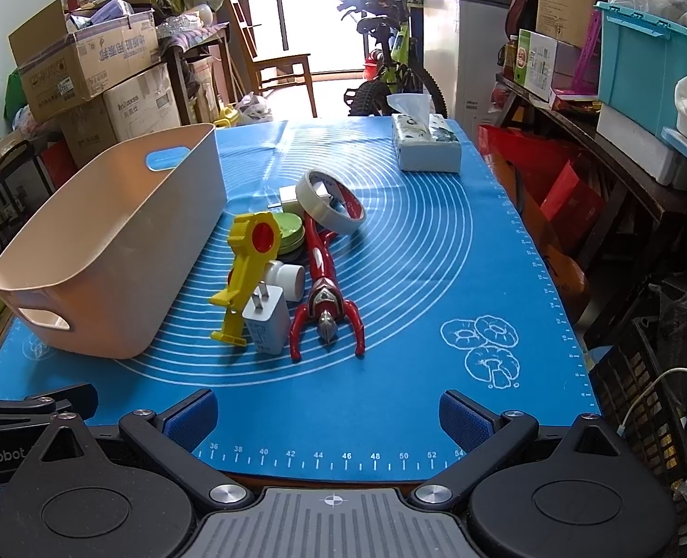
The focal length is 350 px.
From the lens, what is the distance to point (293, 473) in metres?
0.21

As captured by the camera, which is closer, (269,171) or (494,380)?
(494,380)

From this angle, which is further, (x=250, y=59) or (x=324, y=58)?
(x=324, y=58)

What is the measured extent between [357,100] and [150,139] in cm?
51.1

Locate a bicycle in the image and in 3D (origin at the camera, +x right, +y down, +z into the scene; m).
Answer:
(391, 73), at (0.160, -0.680, 1.000)

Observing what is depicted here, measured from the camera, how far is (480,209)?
1.368 feet

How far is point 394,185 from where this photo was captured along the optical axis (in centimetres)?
46.4

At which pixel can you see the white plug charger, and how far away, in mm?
[267,324], 254 mm

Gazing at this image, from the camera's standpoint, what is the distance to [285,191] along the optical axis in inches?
14.71

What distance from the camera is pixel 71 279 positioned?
192mm

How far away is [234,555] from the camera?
3.8 cm

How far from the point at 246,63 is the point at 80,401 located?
216.3 centimetres

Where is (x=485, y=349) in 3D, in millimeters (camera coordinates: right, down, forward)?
(120, 57, 271)

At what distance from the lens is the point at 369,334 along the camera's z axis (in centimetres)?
29.0

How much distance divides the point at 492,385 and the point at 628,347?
49.4cm

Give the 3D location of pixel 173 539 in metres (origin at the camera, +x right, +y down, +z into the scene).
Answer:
(-0.026, 0.040, 0.038)

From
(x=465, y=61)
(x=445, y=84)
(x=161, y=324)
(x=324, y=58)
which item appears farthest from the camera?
(x=324, y=58)

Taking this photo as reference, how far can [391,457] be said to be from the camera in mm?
213

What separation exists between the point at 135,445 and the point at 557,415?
0.28 metres
